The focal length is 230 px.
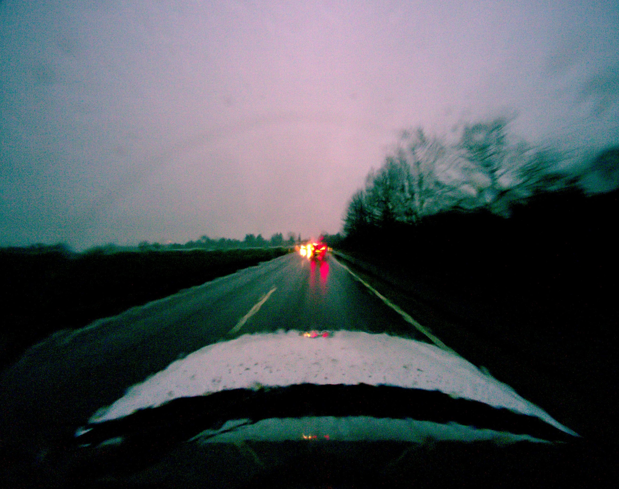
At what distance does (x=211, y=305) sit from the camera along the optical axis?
614 centimetres

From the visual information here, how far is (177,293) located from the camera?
8.18 m

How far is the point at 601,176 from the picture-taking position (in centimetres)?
833

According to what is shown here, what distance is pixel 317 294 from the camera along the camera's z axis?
23.4 feet

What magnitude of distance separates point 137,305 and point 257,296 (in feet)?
11.4

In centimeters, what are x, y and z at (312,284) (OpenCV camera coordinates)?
(-5, 155, 888)

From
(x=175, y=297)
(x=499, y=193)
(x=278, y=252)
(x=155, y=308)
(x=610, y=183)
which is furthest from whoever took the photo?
(x=278, y=252)

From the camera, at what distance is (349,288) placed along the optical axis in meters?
7.71

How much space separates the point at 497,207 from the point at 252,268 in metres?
15.5

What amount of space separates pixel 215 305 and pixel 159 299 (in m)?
2.72

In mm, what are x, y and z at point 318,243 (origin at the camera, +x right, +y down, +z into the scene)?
(511, -2, 23611)

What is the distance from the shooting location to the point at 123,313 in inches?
231

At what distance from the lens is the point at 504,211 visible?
10755mm

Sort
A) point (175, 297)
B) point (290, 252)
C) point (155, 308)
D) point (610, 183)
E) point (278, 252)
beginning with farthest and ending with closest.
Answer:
point (278, 252) → point (290, 252) → point (610, 183) → point (175, 297) → point (155, 308)

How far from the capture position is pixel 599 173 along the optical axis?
8.27 metres

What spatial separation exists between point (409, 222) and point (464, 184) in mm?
5964

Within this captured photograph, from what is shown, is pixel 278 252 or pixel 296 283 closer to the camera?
pixel 296 283

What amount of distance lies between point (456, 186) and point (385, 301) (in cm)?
1440

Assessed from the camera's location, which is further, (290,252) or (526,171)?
(290,252)

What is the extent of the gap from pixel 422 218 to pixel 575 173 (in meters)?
13.1

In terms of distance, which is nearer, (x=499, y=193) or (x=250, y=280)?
(x=250, y=280)

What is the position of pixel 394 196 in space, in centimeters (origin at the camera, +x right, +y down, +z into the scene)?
(744, -430, 2145)

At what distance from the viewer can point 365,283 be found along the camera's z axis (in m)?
8.96
